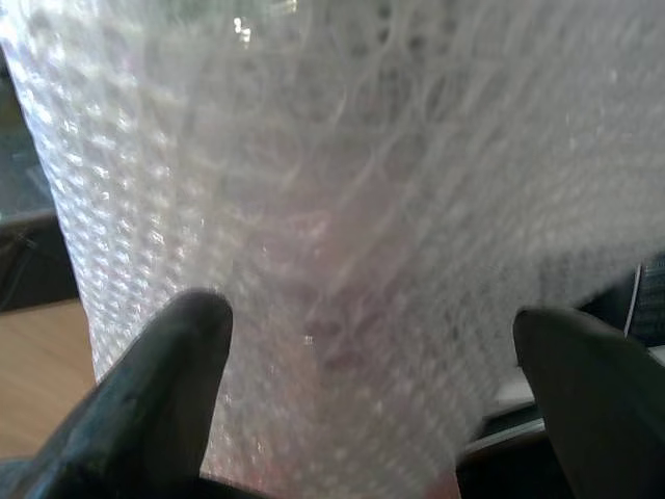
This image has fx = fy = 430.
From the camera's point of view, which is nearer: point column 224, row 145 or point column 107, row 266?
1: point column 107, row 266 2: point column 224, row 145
2: point column 224, row 145
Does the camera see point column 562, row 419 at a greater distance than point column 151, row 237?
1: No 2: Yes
1: No
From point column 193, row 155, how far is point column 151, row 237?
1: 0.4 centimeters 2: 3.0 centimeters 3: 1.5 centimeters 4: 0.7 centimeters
2: 3.0 centimeters
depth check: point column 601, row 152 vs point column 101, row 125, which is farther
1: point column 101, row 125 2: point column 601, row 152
2: point column 601, row 152
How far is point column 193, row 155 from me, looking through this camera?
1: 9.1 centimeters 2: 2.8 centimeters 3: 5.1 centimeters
1: 9.1 centimeters
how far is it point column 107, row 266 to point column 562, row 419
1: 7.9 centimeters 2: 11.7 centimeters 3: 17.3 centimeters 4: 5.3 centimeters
2: 11.7 centimeters
